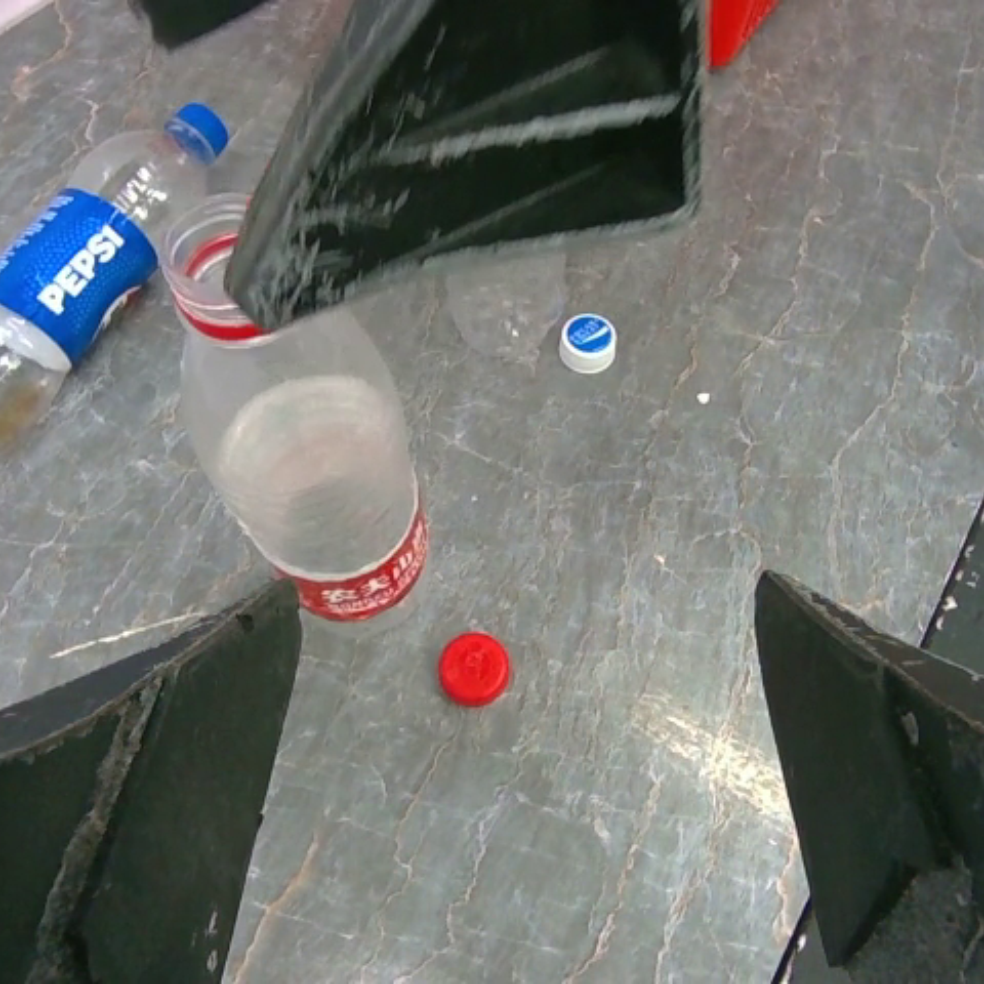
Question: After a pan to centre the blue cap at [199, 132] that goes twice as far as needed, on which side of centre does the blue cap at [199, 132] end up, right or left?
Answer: right

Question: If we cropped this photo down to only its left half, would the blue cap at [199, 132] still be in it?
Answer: yes

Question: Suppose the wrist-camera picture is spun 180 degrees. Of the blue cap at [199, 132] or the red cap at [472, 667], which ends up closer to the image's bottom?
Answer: the blue cap

